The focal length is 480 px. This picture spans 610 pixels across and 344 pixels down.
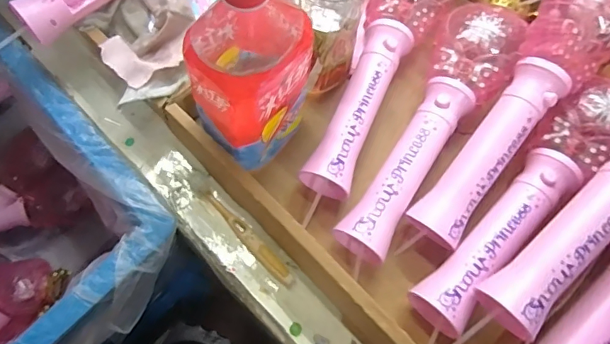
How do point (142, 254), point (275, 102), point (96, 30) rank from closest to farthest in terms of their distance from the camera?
point (275, 102) → point (142, 254) → point (96, 30)

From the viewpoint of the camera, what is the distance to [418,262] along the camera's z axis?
1.469ft

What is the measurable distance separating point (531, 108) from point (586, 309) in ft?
0.557

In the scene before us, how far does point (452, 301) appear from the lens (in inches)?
15.38

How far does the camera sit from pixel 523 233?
41.6 cm

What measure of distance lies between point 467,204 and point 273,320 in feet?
0.640

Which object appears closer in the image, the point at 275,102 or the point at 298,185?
the point at 275,102

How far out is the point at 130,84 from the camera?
41.4cm

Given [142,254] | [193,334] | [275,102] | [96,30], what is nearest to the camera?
[275,102]

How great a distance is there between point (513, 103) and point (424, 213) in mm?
127

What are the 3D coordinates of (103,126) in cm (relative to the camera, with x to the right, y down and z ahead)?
(-20.6, -4.7, 47.2)

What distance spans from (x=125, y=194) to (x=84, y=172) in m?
0.051

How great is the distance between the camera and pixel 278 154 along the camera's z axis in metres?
0.476

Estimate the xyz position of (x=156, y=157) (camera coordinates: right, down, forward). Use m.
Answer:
(-0.151, -0.015, 0.474)

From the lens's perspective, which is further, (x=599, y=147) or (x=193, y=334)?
(x=193, y=334)

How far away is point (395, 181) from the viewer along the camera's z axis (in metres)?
0.423

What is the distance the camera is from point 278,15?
0.379 m

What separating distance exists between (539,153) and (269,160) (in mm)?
247

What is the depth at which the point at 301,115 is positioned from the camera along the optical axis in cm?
48.3

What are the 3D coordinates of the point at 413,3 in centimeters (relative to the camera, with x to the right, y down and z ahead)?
(11.0, -17.3, 48.5)

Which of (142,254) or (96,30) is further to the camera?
(96,30)

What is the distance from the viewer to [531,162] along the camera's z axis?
45.4 centimetres

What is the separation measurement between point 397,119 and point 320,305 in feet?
0.668
